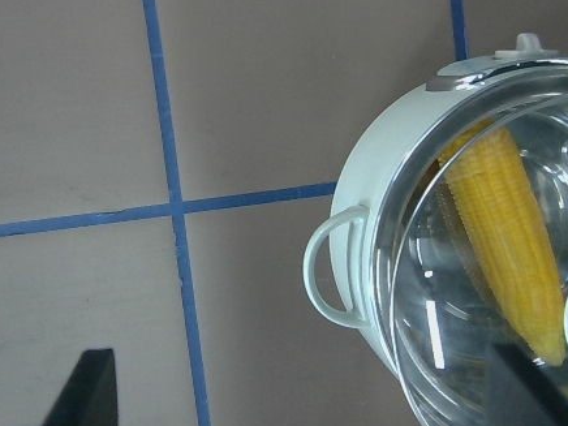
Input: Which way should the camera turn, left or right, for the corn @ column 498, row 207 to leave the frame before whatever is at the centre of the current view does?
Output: Left.
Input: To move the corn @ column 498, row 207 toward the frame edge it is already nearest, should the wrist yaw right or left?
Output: Left.
